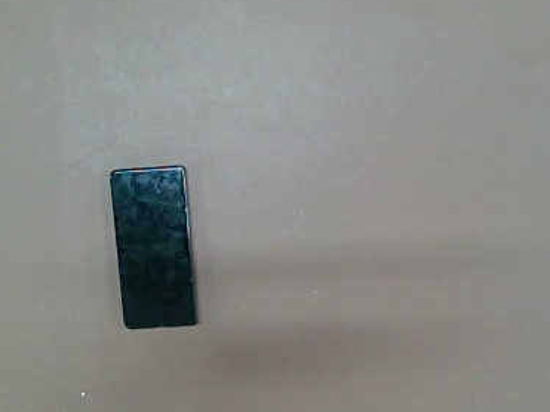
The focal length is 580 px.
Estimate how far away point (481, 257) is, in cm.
57.8
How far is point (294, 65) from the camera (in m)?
0.55
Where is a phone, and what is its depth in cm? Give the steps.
Location: (148, 197)
Edges: (146, 168), (161, 326)
Size in the image = √((161 - 146)² + (326 - 168)²) = 159 px
Real size ≈ 15.6 cm
Distance from the camera = focal length · real size / size in the image = 580 · 15.6 / 159 = 56.9 cm
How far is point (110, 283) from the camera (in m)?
0.57
